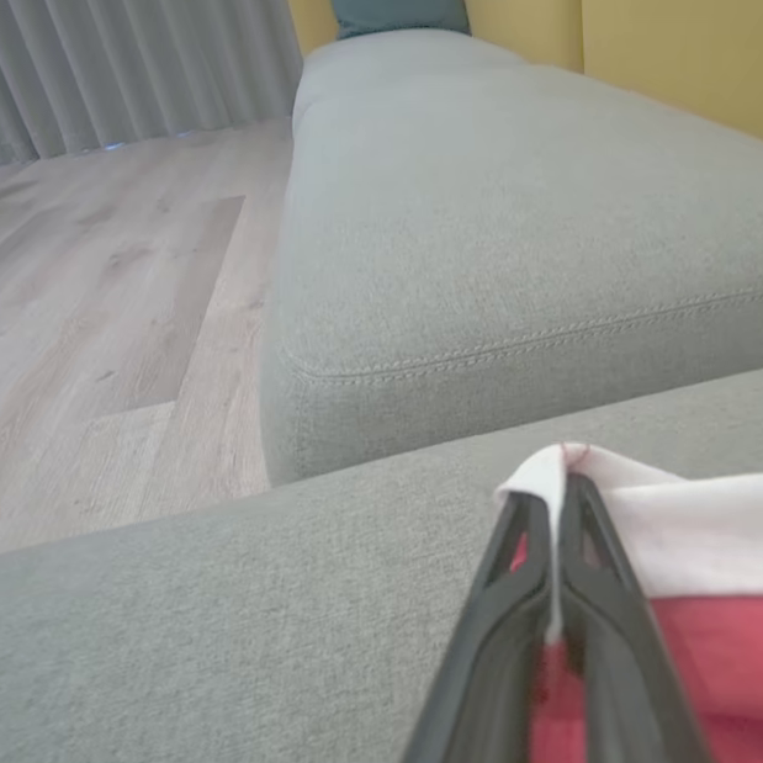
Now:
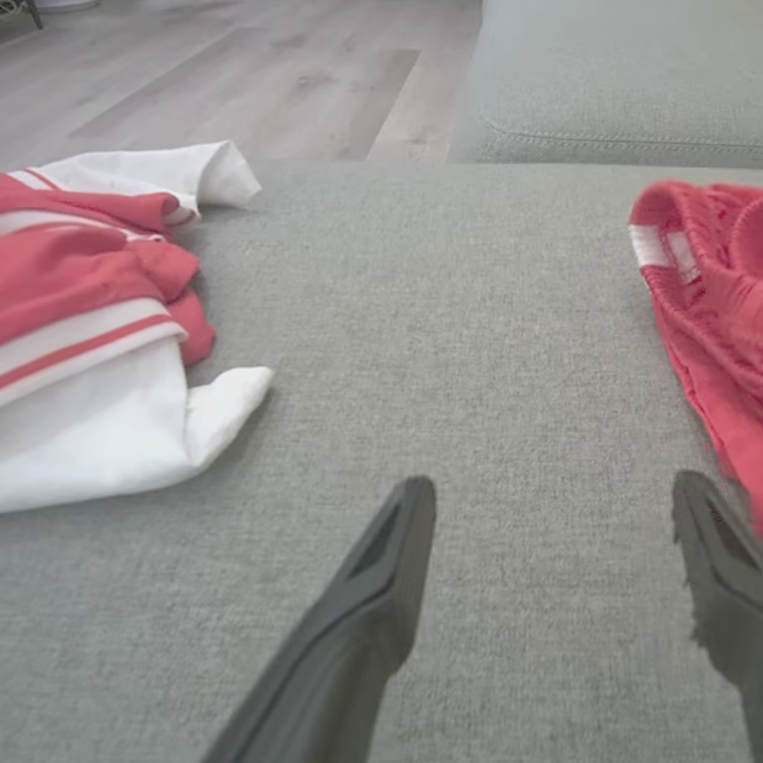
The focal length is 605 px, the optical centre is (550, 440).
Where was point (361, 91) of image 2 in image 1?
[183, 258]
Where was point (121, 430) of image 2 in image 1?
out of view
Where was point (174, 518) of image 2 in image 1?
out of view
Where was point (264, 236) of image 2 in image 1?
out of view
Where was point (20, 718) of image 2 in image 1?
out of view
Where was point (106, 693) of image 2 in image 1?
out of view
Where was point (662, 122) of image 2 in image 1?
[532, 311]
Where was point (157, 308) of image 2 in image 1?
out of view
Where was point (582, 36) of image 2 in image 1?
[400, 196]
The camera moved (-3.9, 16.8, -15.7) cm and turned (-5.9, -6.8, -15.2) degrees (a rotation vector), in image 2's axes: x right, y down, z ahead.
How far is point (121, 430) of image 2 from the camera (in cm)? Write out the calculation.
Match in image 1: out of view, so can't triangulate
Estimated depth ≈ 17.5 cm
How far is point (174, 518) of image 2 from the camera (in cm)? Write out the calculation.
Match in image 1: out of view, so can't triangulate
Estimated depth ≈ 16.9 cm
